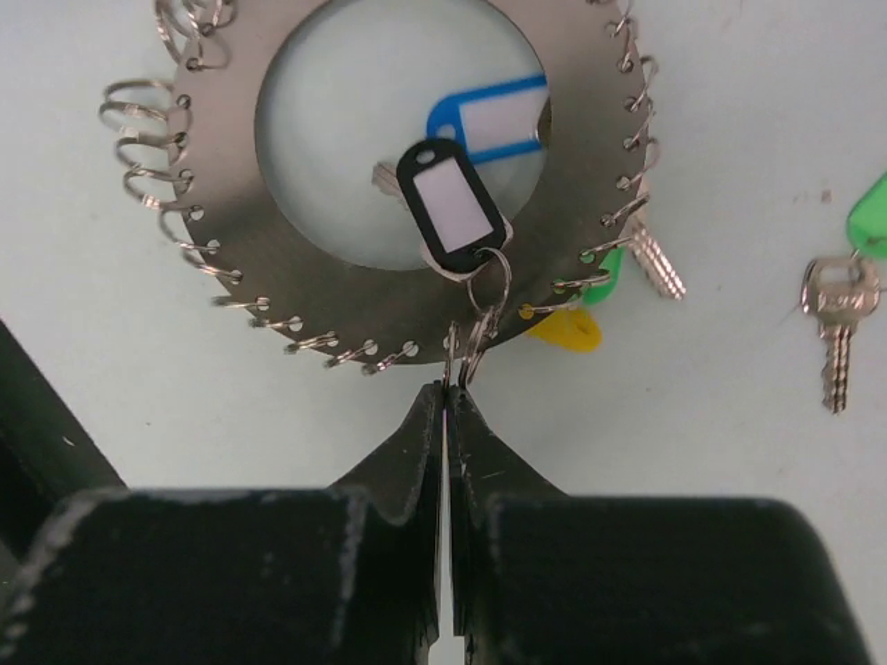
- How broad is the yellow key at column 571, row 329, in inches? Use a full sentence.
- The width across the yellow key at column 571, row 329 works out to 0.5 in.
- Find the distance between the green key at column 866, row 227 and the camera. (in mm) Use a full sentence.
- The green key at column 866, row 227 lies at roughly 179 mm from the camera.
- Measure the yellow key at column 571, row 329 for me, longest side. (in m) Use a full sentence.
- The overall length of the yellow key at column 571, row 329 works out to 0.019 m.
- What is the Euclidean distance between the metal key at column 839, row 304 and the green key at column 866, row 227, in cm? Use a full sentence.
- The direct distance between the metal key at column 839, row 304 and the green key at column 866, row 227 works out to 2.6 cm.
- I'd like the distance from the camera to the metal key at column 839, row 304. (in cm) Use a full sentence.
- Measured from the camera, the metal key at column 839, row 304 is 18.2 cm away.
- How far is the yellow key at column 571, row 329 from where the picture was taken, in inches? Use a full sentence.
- The distance from the camera to the yellow key at column 571, row 329 is 7.0 in.
